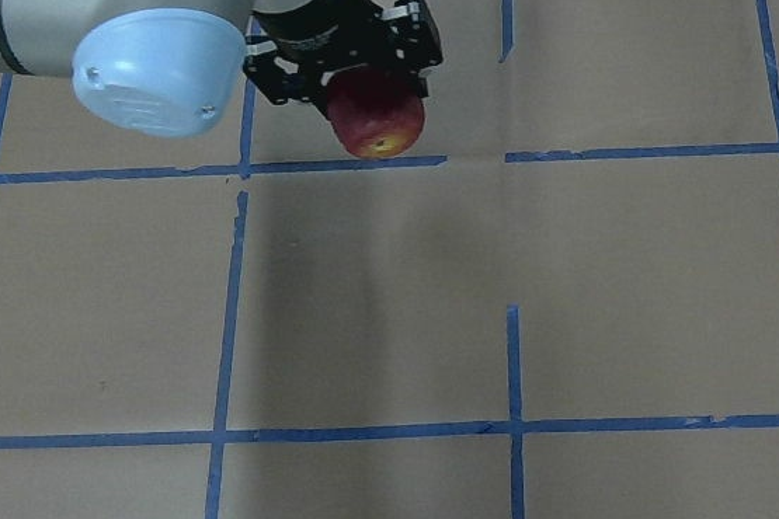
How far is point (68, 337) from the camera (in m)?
0.835
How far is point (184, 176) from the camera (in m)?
0.898
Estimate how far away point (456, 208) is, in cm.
86.8
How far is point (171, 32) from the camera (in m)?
0.475
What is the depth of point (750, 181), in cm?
86.3
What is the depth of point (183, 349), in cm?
82.9
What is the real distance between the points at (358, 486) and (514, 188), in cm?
28.4
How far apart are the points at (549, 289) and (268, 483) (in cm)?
27.7
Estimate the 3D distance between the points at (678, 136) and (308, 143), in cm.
34.0
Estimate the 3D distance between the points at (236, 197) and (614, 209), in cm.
33.9
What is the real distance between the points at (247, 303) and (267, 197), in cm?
10.0
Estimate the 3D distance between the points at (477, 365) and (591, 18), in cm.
35.4
